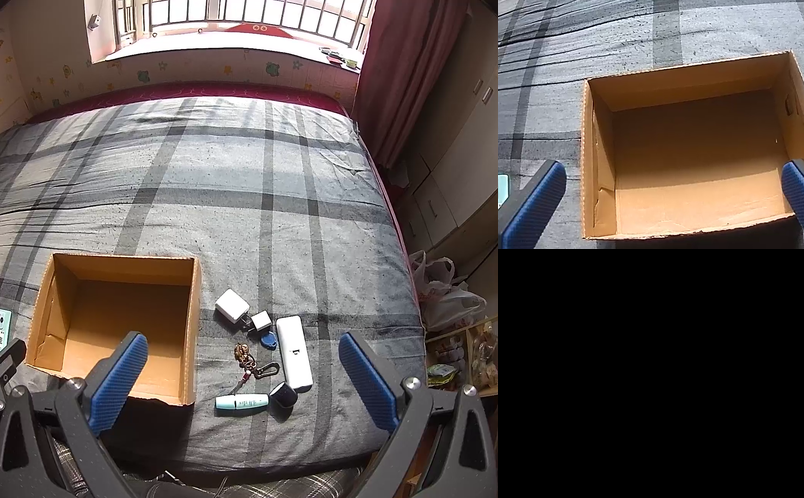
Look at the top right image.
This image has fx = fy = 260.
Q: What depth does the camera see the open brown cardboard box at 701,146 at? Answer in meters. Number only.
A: 0.413
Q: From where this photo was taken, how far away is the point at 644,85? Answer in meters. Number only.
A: 0.382
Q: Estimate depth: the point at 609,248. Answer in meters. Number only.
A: 0.375
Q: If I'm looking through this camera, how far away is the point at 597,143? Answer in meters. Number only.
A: 0.377
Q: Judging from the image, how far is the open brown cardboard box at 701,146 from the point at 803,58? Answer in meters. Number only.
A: 0.263
